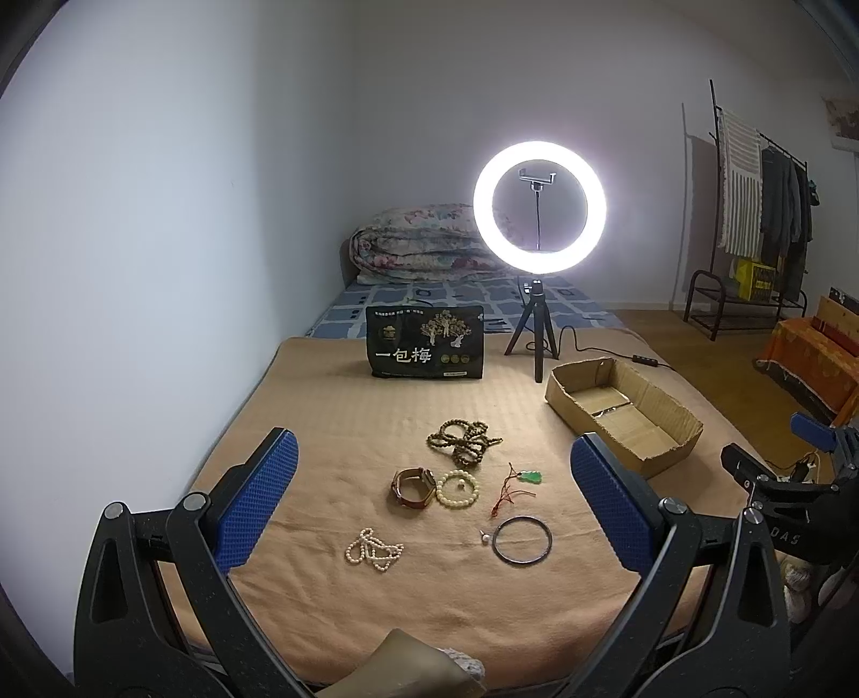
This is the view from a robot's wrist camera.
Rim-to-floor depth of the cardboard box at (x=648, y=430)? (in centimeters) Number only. 5.7
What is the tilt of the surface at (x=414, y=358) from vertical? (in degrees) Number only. 14
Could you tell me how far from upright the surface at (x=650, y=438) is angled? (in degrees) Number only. 87
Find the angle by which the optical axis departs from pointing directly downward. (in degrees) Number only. 64
